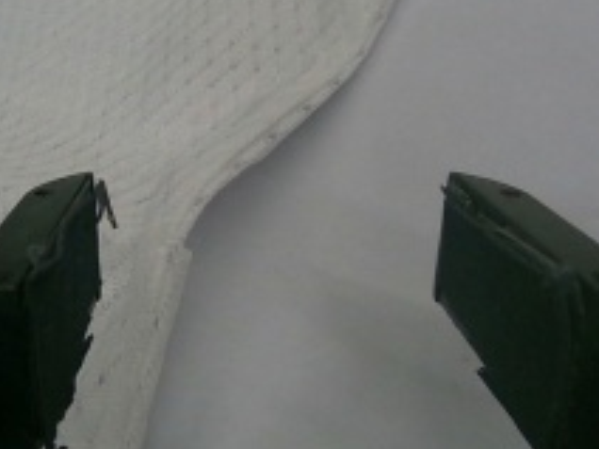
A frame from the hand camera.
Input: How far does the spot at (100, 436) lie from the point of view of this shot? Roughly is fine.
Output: The camera is 140 mm from the spot at (100, 436).
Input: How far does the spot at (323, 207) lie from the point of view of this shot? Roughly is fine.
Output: The camera is 164 mm from the spot at (323, 207).
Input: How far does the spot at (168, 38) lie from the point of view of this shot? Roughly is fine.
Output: The camera is 185 mm from the spot at (168, 38).
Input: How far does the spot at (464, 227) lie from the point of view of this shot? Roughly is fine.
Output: The camera is 98 mm from the spot at (464, 227).
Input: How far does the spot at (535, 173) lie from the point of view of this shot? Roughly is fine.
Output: The camera is 165 mm from the spot at (535, 173).
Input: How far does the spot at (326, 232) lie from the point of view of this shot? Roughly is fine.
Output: The camera is 162 mm from the spot at (326, 232).
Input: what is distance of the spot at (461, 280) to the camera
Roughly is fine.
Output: Roughly 100 mm from the viewpoint.
